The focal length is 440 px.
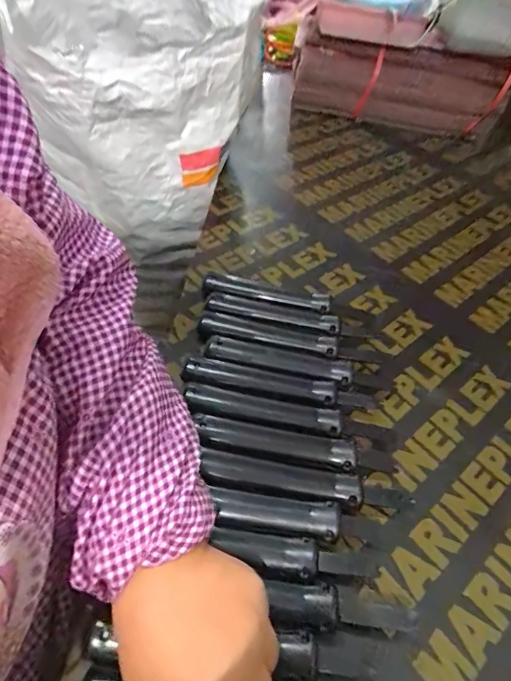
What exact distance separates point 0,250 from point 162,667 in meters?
0.227

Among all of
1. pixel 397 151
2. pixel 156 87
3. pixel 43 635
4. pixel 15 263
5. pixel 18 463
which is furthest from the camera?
pixel 397 151

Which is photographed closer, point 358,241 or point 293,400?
point 293,400

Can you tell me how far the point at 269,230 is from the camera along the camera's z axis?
1.985 ft

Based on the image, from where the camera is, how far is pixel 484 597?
335 millimetres

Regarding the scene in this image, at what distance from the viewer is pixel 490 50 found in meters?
0.686

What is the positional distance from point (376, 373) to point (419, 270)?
0.672ft

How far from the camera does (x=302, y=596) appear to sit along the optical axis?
1.016ft

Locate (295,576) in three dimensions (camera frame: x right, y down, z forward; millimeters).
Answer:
(28, 169, 318)

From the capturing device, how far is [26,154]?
0.670 ft

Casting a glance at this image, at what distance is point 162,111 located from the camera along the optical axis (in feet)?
1.671

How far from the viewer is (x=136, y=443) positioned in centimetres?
27.3

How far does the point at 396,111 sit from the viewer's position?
0.829 meters

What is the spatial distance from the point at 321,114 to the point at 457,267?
0.465 m

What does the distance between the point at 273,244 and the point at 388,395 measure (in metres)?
0.261

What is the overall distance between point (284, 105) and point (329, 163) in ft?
0.546

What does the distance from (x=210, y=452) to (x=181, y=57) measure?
0.415 meters

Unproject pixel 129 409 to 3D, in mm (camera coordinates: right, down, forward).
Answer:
(-79, 43, 272)

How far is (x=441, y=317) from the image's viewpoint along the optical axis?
1.732ft

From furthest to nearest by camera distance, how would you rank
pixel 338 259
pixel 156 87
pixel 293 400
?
pixel 338 259 > pixel 156 87 > pixel 293 400

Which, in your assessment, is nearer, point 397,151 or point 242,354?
point 242,354

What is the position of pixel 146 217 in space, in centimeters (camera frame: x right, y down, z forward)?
(-15.7, -17.7, 62.0)

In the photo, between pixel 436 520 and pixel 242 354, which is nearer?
pixel 436 520
